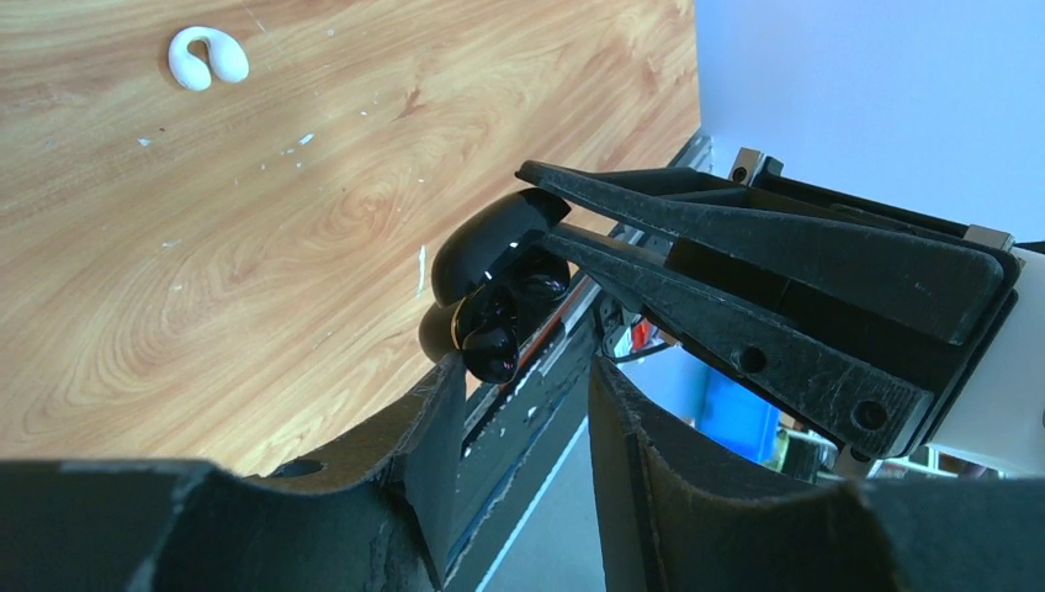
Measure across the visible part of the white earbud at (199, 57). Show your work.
True size ≈ 2.8 cm
Edges: (169, 65), (242, 48)
Size in the image = √((242 - 169)² + (65 - 48)²) = 75 px
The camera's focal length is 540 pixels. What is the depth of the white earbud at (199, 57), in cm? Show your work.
Depth = focal length × true size / size in the image = 540 × 2.8 / 75 = 20.2 cm
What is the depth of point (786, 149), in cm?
75.2
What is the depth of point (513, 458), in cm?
46.1
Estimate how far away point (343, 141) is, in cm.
27.6
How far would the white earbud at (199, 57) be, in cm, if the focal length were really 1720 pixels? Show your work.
Depth = focal length × true size / size in the image = 1720 × 2.8 / 75 = 64.2 cm
